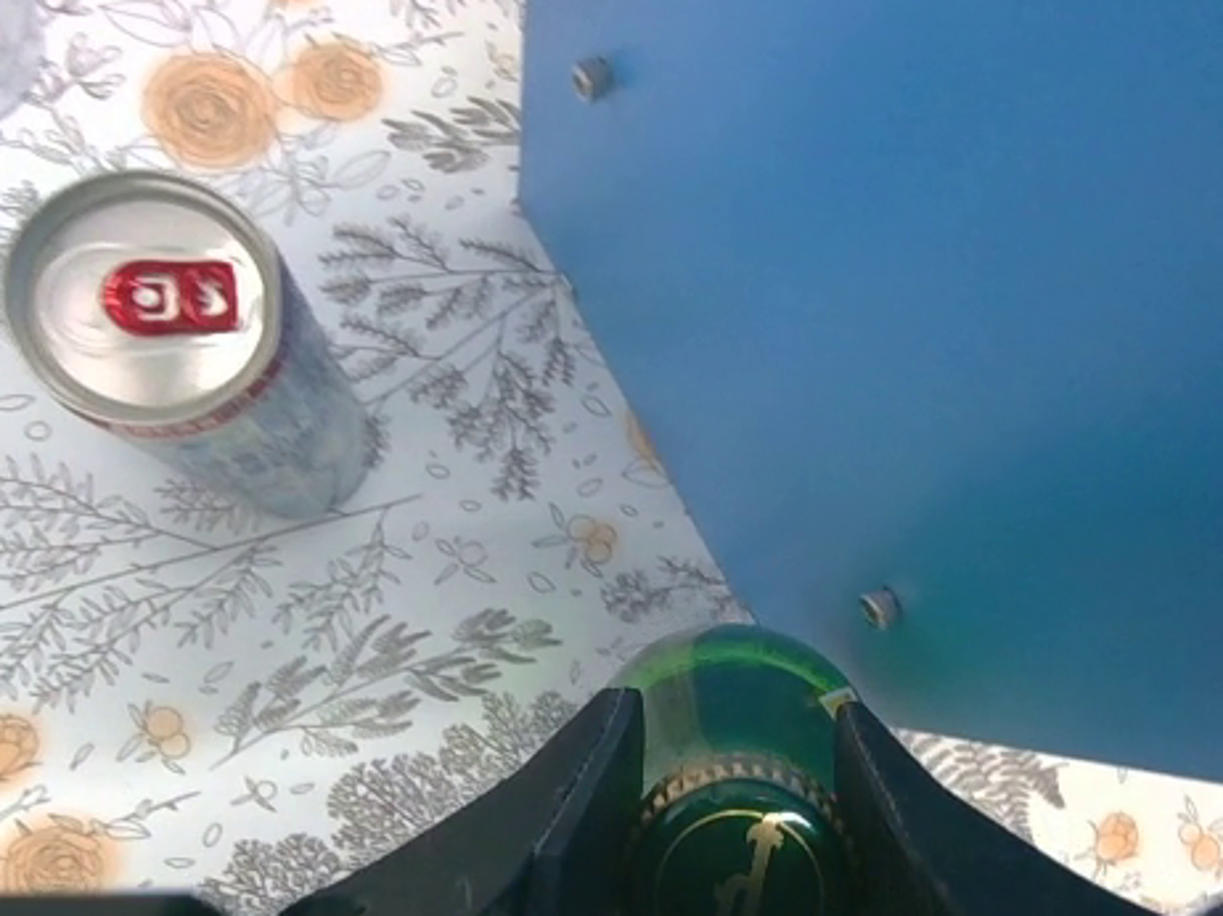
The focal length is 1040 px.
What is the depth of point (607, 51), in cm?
21.7
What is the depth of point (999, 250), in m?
0.133
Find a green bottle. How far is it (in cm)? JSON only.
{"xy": [742, 869], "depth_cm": 11.0}
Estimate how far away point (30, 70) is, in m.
0.316
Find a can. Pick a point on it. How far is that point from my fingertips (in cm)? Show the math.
Where the fingertips would meet: pixel (732, 715), depth: about 14.9 cm
Can: pixel (160, 316), depth: about 20.1 cm
Ahead = object depth - fingertip depth = 20.1 - 14.9 = 5.2 cm
Right of the fingertips: about -11.2 cm
Down from the fingertips: about -7.1 cm
Straight-line distance = sqrt(ahead^2 + right^2 + down^2) = sqrt(5.2^2 + (-11.2)^2 + (-7.1)^2) = 14.2 cm
